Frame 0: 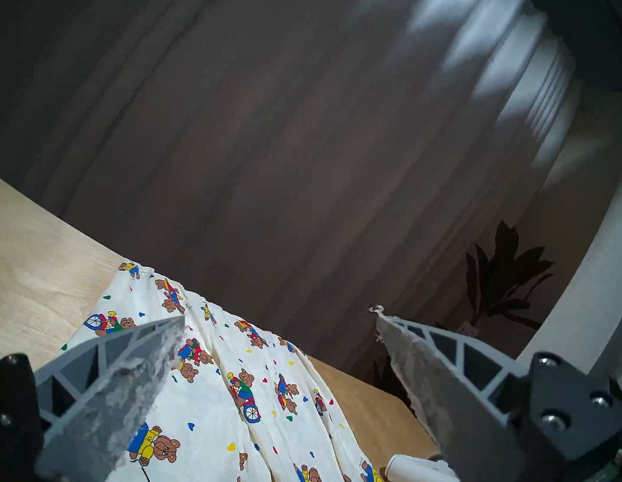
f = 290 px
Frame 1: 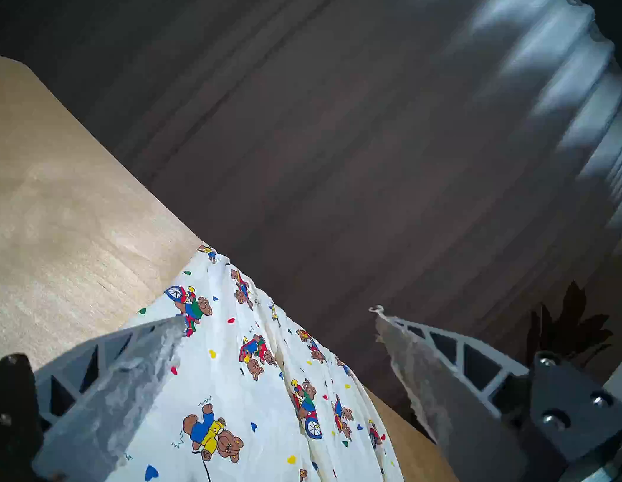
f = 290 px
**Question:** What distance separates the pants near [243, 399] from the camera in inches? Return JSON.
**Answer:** {"answer_in": 9.7}

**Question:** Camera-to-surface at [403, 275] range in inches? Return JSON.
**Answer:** {"answer_in": 46.5}

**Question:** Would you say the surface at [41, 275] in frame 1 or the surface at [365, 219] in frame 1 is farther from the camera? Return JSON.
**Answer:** {"answer": "surface at [365, 219] in frame 1"}

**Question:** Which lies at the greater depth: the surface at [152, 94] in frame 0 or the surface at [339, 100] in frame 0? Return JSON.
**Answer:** {"answer": "surface at [339, 100] in frame 0"}

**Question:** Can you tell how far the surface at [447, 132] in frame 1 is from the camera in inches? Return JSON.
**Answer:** {"answer_in": 42.8}

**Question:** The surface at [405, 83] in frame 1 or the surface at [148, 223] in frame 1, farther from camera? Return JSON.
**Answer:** {"answer": "surface at [405, 83] in frame 1"}

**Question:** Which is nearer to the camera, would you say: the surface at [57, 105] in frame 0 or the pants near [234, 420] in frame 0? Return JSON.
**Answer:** {"answer": "pants near [234, 420] in frame 0"}

